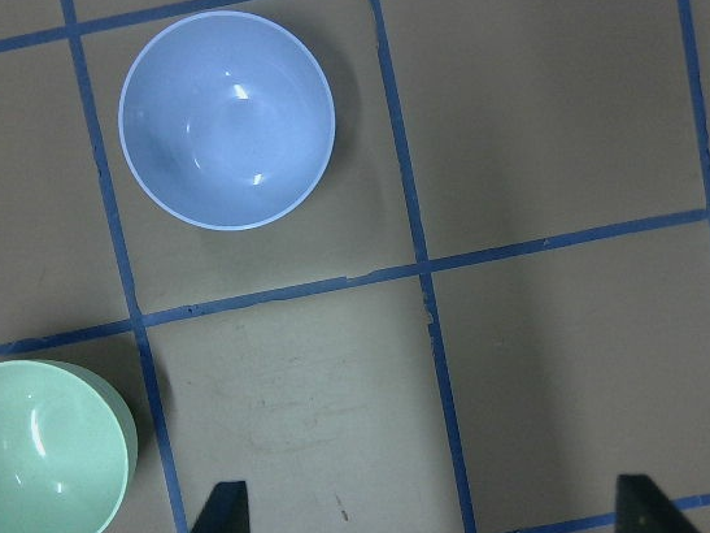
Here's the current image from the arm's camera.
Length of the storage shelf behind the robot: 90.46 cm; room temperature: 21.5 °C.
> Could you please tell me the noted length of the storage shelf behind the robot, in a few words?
90.46 cm
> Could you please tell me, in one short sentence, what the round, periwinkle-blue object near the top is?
It is a bowl.
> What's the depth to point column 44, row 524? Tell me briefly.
47.8 cm.
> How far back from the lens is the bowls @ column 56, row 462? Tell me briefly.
51.1 cm, roughly.
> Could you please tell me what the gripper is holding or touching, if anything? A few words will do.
Nothing at all
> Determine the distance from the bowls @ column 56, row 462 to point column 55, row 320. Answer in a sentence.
It comes to 11.8 cm.
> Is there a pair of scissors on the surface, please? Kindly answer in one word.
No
